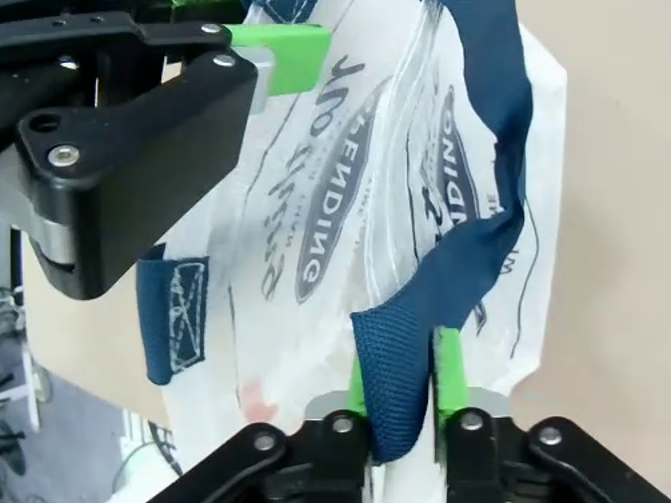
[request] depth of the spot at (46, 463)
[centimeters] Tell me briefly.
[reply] In this image, the depth of the spot at (46, 463) is roughly 177.5cm.
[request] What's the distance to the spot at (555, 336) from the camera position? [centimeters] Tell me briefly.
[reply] The spot at (555, 336) has a depth from the camera of 35.3cm.
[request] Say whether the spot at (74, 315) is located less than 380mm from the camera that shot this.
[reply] no
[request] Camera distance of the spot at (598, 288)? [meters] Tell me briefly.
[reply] The spot at (598, 288) sits 0.337m from the camera.
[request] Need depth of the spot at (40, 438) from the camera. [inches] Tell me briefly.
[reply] The z-distance from the camera to the spot at (40, 438) is 69.3in.
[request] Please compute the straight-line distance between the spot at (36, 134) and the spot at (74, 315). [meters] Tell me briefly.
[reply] A string stretched from the spot at (36, 134) to the spot at (74, 315) would measure 0.580m.
